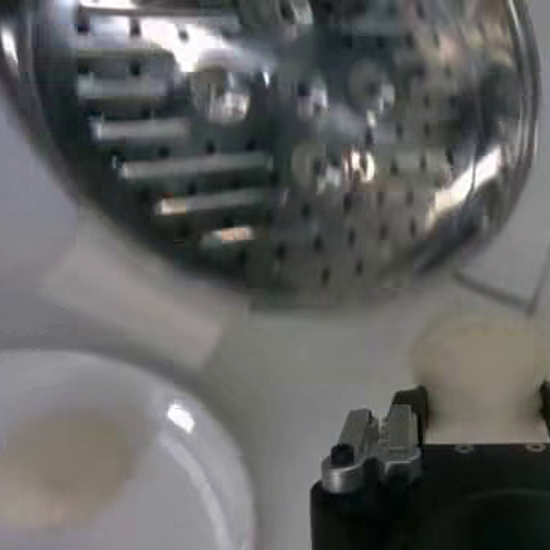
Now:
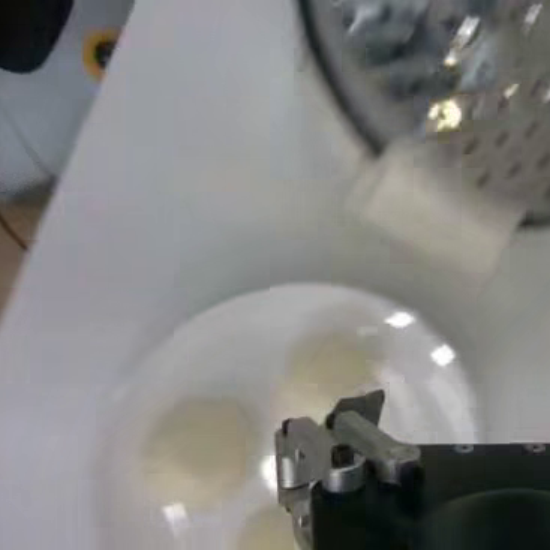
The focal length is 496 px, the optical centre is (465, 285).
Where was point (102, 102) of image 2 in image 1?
out of view
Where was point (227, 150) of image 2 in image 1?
out of view
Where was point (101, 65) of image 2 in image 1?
out of view
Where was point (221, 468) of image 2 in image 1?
out of view
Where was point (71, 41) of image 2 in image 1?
out of view
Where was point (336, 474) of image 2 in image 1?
on the gripper
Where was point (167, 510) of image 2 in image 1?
out of view
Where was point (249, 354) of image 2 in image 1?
out of view
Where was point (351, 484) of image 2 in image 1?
on the gripper
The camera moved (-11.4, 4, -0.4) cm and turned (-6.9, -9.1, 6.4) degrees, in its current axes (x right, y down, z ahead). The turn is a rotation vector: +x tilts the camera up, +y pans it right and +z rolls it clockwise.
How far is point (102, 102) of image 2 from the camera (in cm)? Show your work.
Match in image 1: out of view, so can't triangulate
Estimated depth ~ 37.2 cm
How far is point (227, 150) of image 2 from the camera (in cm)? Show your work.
Match in image 1: out of view, so can't triangulate
Estimated depth ~ 40.3 cm
